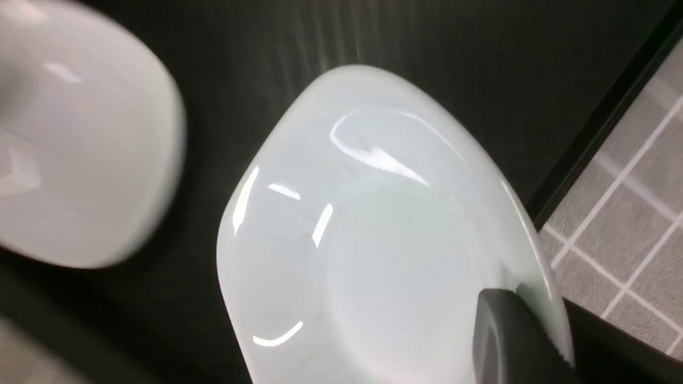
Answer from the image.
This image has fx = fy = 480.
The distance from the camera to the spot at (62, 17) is 0.246m.
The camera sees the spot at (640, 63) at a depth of 0.254m.
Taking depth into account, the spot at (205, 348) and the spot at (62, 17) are 0.189m apart.
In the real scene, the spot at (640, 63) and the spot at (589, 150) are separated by 0.053m, point to point.
